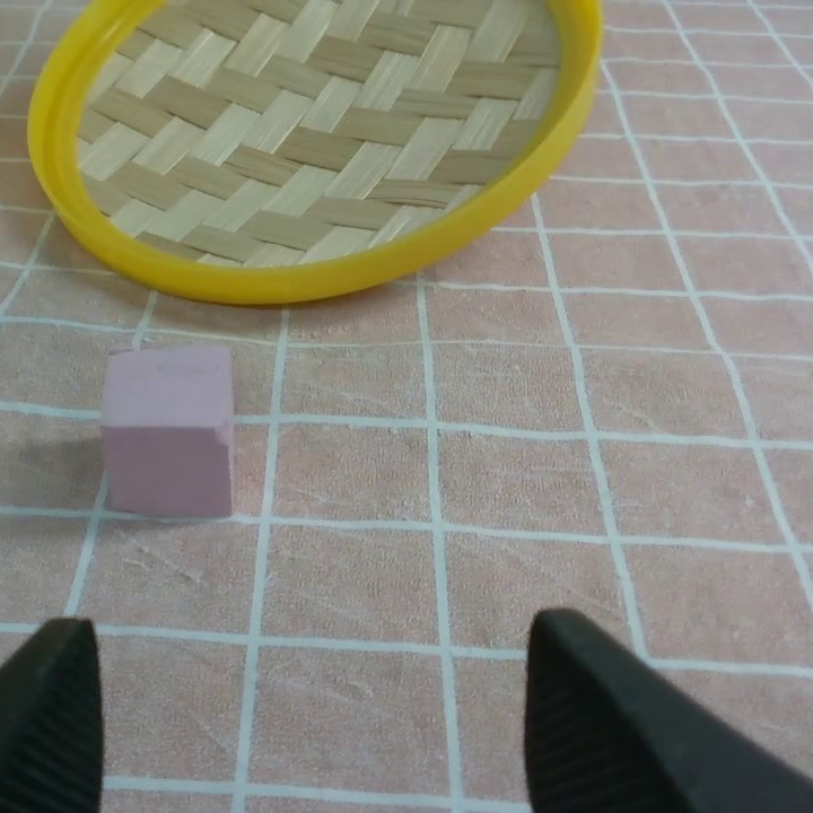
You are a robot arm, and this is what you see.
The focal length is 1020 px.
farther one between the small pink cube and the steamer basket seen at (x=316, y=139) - the steamer basket
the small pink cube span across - 1.3 inches
